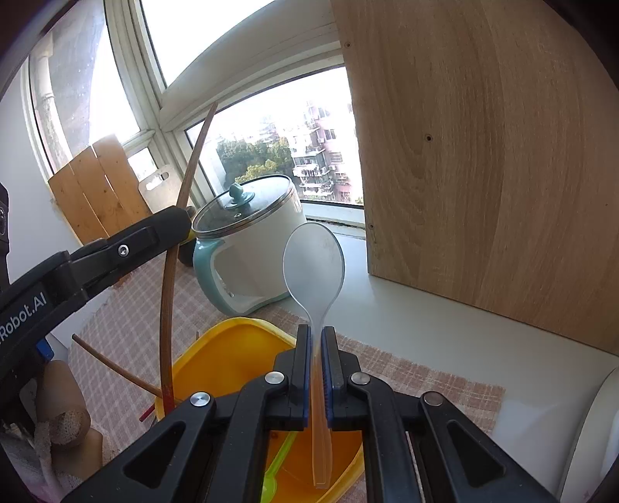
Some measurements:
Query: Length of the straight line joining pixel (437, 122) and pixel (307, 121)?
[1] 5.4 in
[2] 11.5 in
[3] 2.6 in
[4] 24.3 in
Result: 2
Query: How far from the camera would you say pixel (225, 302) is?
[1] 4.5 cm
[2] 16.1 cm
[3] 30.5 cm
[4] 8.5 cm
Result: 3
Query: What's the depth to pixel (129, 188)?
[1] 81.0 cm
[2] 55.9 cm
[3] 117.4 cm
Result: 2
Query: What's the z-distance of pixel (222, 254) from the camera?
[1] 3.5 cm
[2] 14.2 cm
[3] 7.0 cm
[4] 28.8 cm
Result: 4
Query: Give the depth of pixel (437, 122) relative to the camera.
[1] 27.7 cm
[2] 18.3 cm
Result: 2
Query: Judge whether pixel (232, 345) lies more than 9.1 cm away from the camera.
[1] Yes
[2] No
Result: 1
